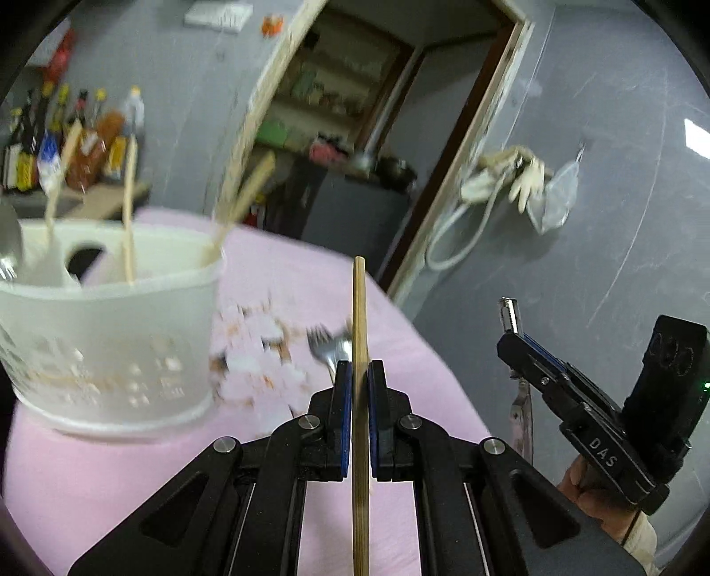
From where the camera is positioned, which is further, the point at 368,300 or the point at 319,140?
the point at 319,140

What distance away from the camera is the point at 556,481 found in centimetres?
47.2

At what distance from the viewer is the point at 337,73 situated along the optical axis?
1496mm

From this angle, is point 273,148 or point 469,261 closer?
point 469,261

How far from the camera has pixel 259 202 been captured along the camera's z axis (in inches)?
65.93

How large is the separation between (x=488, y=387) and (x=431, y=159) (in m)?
1.075

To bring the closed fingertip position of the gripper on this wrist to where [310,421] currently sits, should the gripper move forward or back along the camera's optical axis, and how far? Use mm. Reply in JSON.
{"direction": "back", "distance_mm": 52}

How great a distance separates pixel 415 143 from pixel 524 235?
0.940 m

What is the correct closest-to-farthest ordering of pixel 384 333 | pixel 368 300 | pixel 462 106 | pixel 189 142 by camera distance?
pixel 384 333, pixel 368 300, pixel 189 142, pixel 462 106

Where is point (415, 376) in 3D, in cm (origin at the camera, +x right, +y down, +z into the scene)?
(7.1, 9.4, 31.6)

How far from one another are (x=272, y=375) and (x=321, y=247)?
1051mm

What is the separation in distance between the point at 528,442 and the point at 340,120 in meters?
2.160

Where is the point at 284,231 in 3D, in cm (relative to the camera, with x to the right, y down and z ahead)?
(-38.6, -35.9, 139.0)

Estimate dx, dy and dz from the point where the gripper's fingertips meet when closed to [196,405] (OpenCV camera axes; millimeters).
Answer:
(-114, 41, 29)

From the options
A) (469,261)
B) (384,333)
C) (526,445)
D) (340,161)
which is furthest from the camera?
(340,161)

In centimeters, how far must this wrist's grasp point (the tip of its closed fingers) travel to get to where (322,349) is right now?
17.5

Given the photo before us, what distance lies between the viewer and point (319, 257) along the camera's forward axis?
0.522m

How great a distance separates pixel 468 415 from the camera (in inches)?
11.52

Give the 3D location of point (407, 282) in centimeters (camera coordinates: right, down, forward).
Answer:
(19.7, -6.5, 105.3)

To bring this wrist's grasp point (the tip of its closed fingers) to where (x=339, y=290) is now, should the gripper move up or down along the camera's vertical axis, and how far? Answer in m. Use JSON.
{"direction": "up", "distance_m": 0.049}

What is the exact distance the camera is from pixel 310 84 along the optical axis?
4.834ft

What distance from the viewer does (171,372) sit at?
127mm

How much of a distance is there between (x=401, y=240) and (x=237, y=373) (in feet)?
3.148

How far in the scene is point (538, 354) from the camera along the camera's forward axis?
131 millimetres

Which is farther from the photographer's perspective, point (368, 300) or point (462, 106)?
point (462, 106)

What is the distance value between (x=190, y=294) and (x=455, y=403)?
306mm

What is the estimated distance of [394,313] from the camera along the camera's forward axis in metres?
0.447
